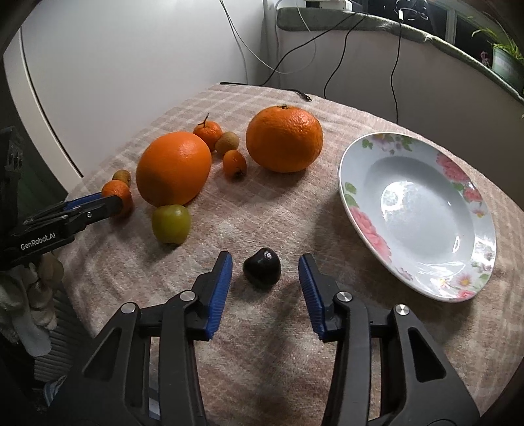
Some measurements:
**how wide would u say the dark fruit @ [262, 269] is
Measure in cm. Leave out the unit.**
2.4

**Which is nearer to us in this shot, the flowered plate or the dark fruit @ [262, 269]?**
dark fruit

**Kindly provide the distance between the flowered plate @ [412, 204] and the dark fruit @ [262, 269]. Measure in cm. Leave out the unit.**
15.0

